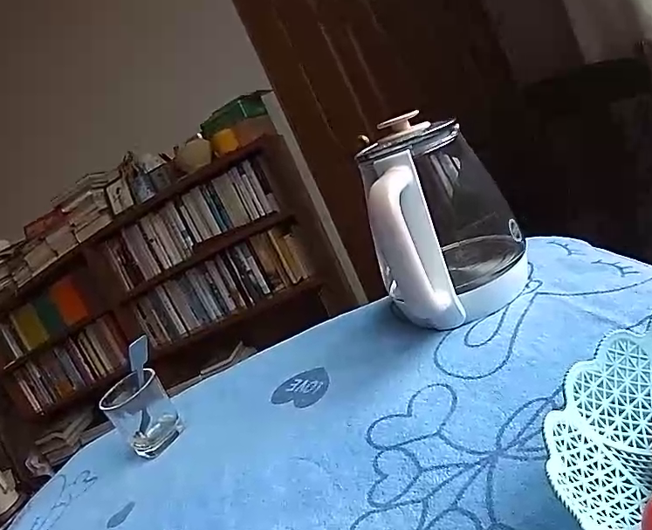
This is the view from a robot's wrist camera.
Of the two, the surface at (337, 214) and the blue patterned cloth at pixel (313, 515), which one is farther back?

the surface at (337, 214)

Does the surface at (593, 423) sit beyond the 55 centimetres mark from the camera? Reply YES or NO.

NO

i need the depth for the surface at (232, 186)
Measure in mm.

roughly 1849 millimetres

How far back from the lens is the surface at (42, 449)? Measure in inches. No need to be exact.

roughly 84 inches

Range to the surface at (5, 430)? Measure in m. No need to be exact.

roughly 2.06 metres

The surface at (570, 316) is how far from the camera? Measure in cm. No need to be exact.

roughly 41 centimetres

